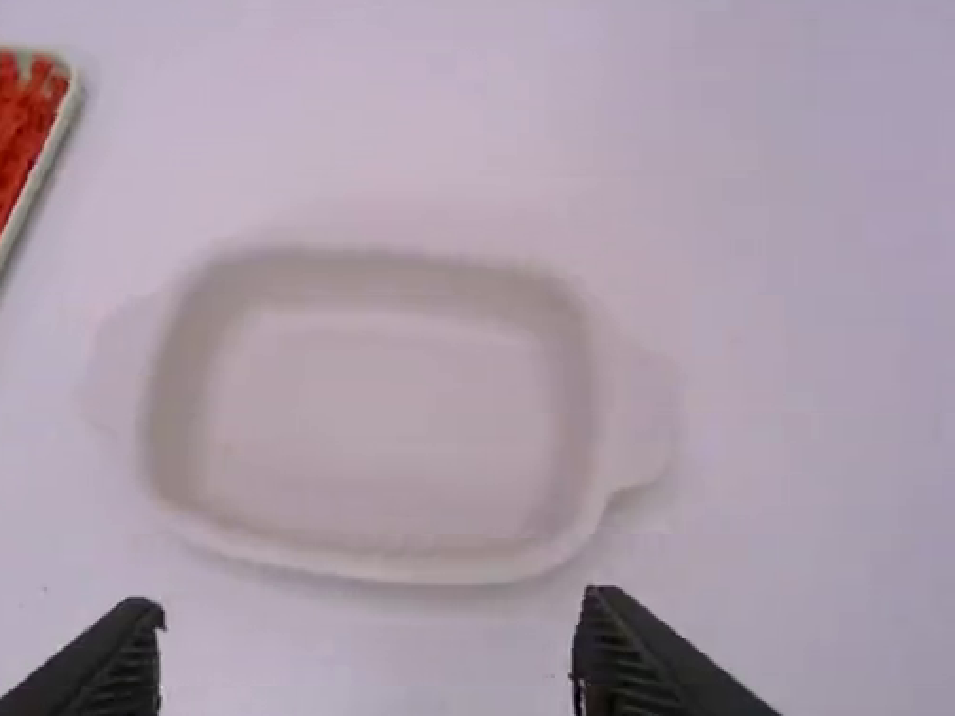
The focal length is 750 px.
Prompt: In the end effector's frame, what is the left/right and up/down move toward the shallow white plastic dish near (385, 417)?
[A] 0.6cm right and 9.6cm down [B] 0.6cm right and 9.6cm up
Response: [A] 0.6cm right and 9.6cm down

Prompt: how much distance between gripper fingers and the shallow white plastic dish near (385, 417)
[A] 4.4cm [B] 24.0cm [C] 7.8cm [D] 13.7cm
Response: [B] 24.0cm

